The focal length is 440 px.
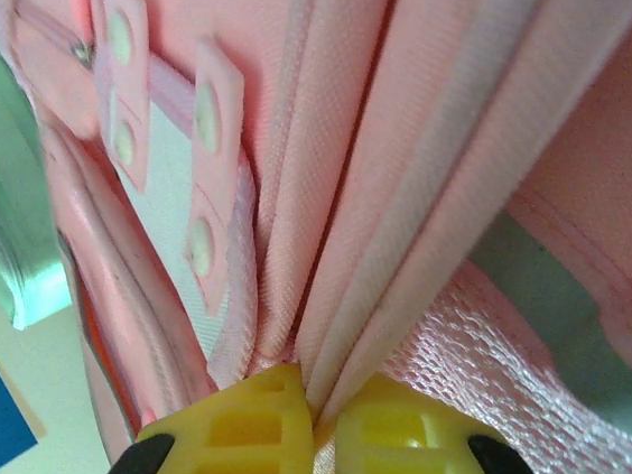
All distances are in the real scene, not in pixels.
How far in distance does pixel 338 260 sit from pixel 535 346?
44mm

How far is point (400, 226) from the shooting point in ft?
0.209

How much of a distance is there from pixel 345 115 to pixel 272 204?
25mm

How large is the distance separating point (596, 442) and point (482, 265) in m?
0.040

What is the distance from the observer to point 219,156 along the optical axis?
0.098m

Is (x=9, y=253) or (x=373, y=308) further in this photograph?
(x=9, y=253)

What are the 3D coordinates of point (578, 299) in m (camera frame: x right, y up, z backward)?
(0.047, -0.011, -0.078)

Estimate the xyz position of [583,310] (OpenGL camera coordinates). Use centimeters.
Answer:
(4.8, -1.3, -7.8)

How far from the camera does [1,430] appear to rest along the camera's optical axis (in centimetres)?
60.2

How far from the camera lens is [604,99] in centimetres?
6.0

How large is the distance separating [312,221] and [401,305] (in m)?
0.022

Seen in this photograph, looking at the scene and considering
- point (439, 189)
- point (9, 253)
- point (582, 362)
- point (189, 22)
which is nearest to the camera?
point (439, 189)

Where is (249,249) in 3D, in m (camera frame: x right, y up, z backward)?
(-0.014, -0.003, -0.094)

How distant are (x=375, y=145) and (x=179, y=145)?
71 mm

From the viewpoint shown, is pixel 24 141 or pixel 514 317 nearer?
pixel 514 317

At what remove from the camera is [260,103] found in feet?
0.287

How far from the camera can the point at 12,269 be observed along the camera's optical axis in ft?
1.268

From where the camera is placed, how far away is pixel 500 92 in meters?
0.050

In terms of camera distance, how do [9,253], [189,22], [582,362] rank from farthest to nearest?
1. [9,253]
2. [189,22]
3. [582,362]

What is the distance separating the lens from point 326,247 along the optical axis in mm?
80

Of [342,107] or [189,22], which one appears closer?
[342,107]

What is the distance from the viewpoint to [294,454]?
6.0 centimetres

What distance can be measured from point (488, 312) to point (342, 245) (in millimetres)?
35
